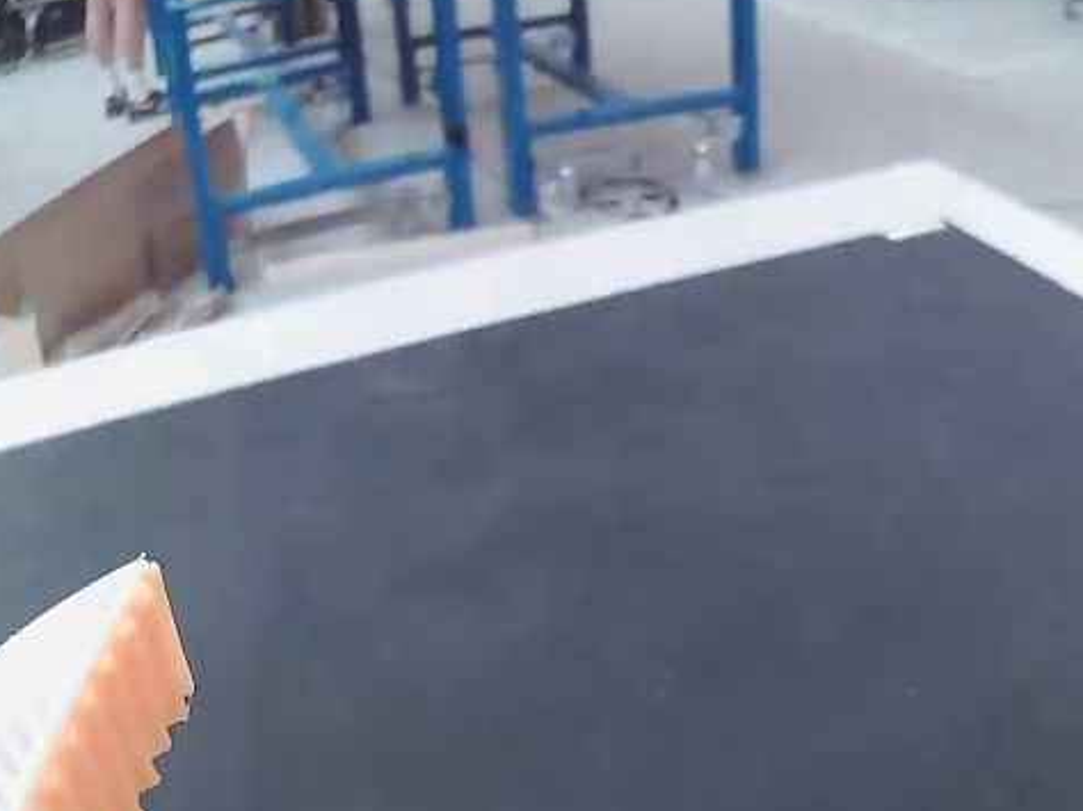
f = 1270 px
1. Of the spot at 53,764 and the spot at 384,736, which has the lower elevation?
the spot at 384,736
